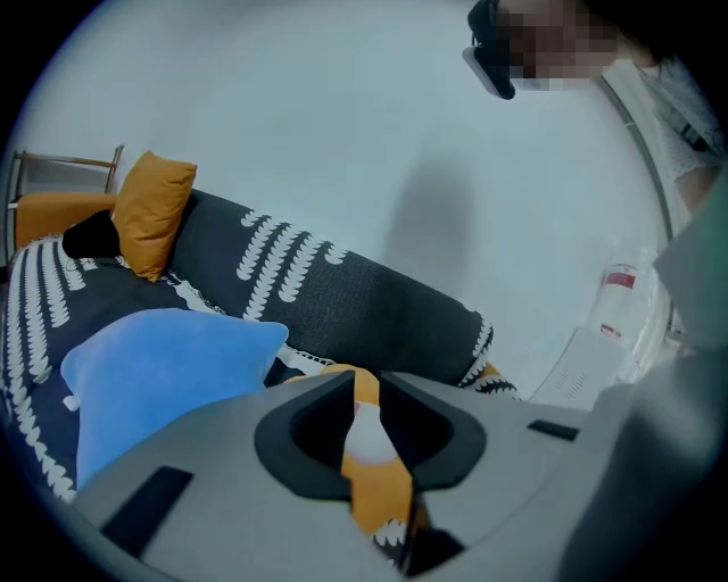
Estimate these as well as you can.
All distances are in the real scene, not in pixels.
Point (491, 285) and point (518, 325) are 20.1cm apart.
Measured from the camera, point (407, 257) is 44.8cm away.
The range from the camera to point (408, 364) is 39.6cm.
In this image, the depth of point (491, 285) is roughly 45.4cm.
